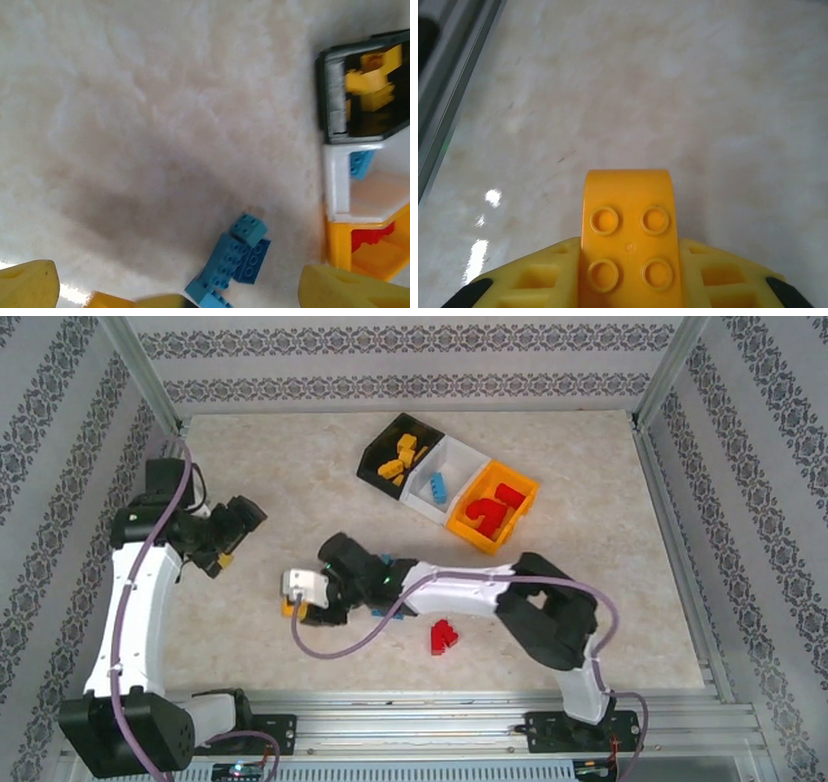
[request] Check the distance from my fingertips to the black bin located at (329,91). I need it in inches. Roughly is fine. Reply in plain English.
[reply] Measured at the fingertips, my distance to the black bin located at (329,91) is 14 in.
